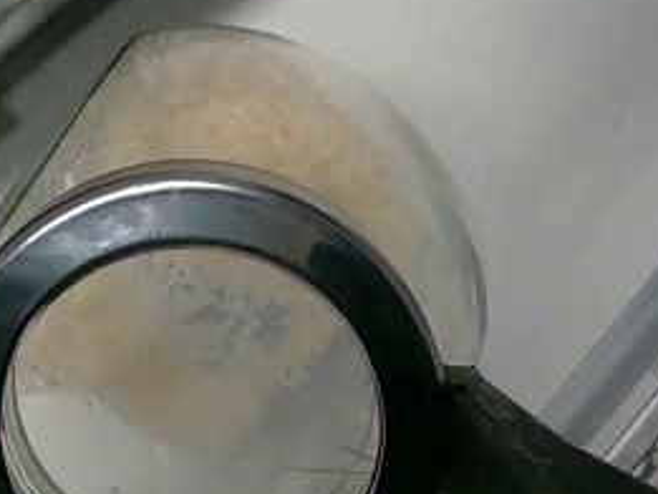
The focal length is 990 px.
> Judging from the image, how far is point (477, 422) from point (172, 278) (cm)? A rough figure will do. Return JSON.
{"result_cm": 4}
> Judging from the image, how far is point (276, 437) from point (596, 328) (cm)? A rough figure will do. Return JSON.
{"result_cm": 21}
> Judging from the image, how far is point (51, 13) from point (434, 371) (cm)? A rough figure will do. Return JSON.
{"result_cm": 15}
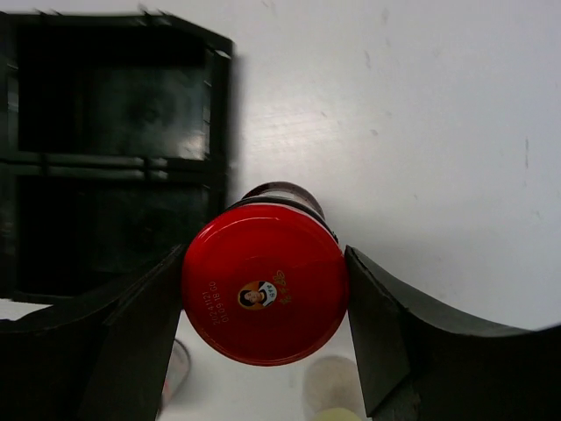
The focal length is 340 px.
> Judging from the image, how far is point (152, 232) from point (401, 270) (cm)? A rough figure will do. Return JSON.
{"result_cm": 26}
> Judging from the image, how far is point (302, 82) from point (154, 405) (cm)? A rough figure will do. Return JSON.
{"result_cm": 30}
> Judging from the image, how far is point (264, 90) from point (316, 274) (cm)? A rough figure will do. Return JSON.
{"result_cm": 26}
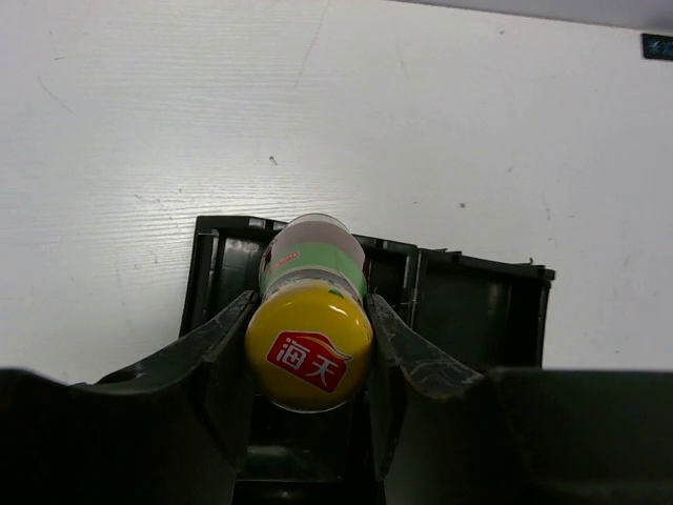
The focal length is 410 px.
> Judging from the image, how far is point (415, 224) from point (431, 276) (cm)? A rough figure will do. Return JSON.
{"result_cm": 6}
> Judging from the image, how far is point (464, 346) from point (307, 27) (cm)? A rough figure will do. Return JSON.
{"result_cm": 36}
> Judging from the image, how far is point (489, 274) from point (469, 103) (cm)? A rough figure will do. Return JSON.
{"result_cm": 19}
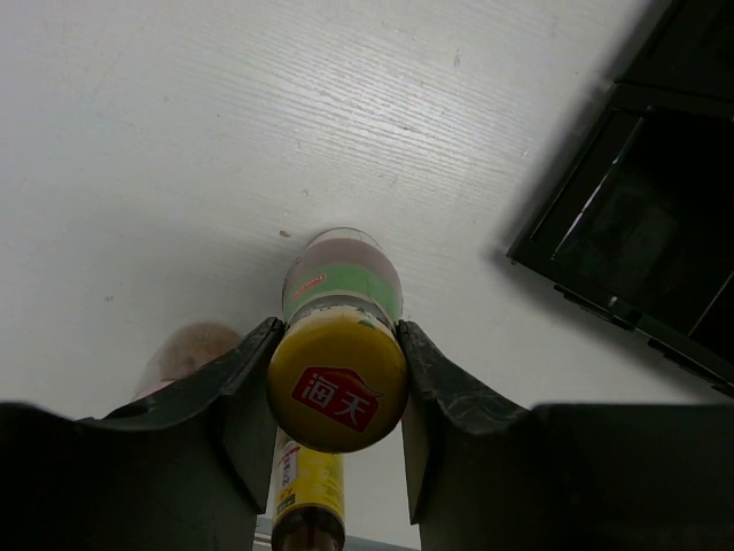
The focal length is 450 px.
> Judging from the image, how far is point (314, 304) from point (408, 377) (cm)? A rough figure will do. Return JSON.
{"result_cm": 3}
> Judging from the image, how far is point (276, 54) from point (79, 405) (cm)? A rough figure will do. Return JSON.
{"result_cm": 26}
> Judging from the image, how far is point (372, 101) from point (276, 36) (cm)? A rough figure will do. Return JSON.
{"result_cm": 7}
